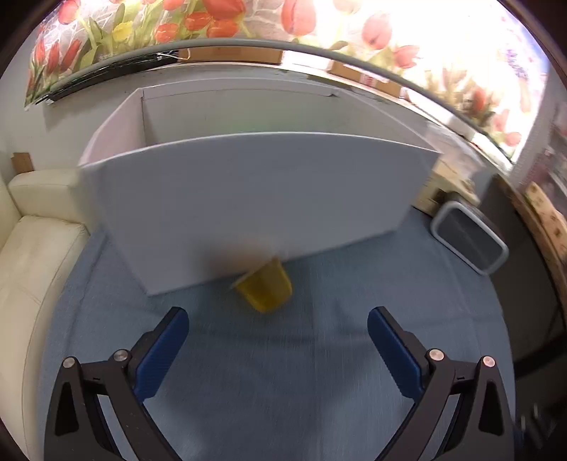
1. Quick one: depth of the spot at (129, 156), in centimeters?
7.1
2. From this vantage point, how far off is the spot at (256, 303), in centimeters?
15.6
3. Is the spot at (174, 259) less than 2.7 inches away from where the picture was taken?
no
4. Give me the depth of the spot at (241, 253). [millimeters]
159
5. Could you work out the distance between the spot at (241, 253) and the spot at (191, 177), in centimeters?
7.7
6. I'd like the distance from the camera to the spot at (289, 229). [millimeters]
160
